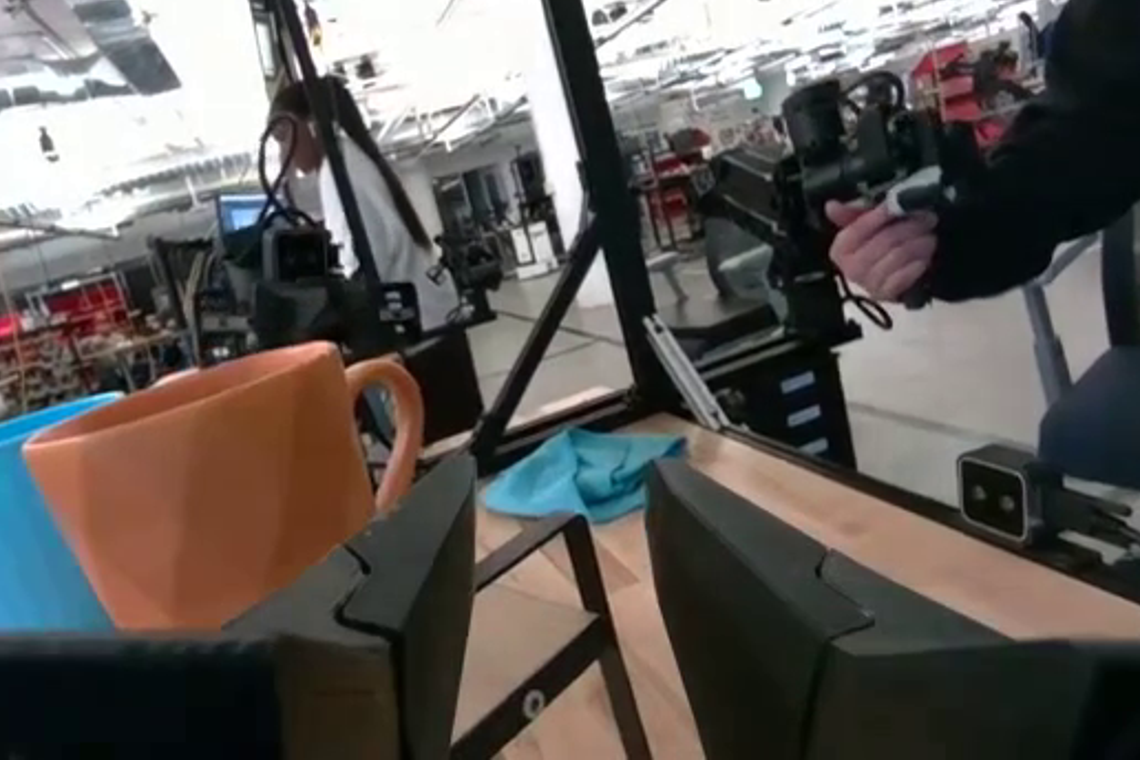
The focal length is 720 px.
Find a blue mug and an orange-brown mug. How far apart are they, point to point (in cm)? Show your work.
Blue mug: pixel (9, 584), depth ≈ 26.6 cm
Orange-brown mug: pixel (202, 480), depth ≈ 17.7 cm
Difference across the image ≈ 12.3 cm
Depth difference = 26.6 − 17.7 = 8.9 cm
Straight-line distance = √(difference across the image² + depth difference²) = √(12.3² + 8.9²) = 15.2 cm
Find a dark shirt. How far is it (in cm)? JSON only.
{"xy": [1050, 177], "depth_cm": 57.0}
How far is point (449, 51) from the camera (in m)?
5.634
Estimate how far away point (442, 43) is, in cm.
561.5
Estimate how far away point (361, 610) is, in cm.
6.1
